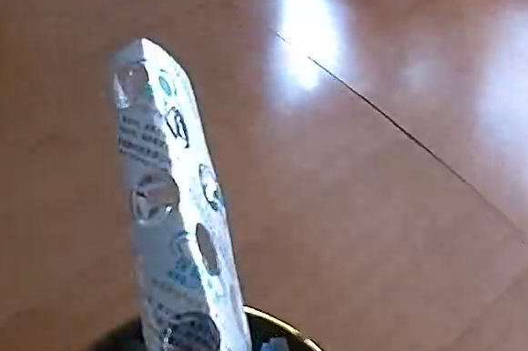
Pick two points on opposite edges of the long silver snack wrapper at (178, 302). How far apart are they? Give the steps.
Physical size ≈ 2.3 cm
Endpoints: (141, 306), (241, 296)
Apparent size = sqrt((241 - 141)^2 + (306 - 296)^2) = 100 px
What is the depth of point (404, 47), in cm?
101.4
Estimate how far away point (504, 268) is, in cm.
74.8
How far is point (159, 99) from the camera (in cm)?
13.5
